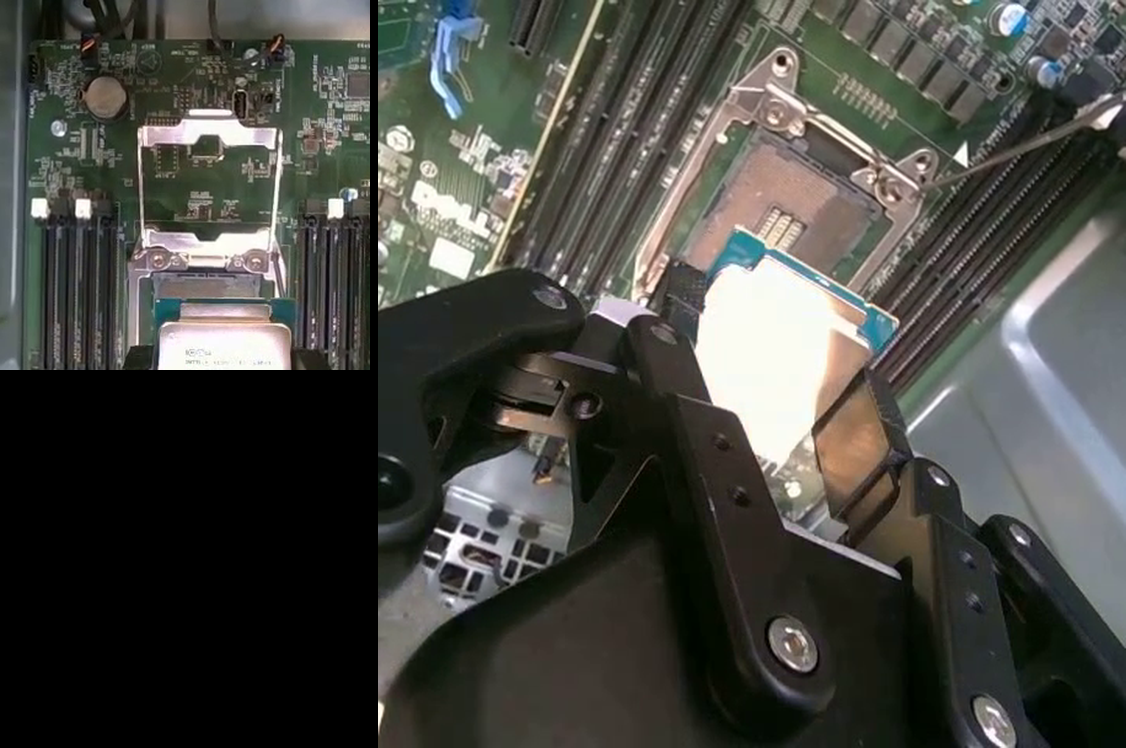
Q: How far off is the cpu cover near (x=173, y=135) from the spot at pixel (x=216, y=77) in centimeters? Digits only.
A: 5.0
Q: Does the camera see the spot at pixel (x=266, y=328) from a shorter distance than the cpu cover near (x=173, y=135)? Yes or no?
A: Yes
Q: How far back from the lens is the spot at pixel (x=284, y=10) in centimeters? Digits only.
A: 25.6
Q: Give me the range from the camera to the spot at pixel (x=328, y=316). Give it in centimeters. Digits only.
A: 22.7
Q: What distance separates the spot at pixel (x=328, y=316) from the spot at pixel (x=176, y=30) in centimeters? Digits only.
A: 16.3
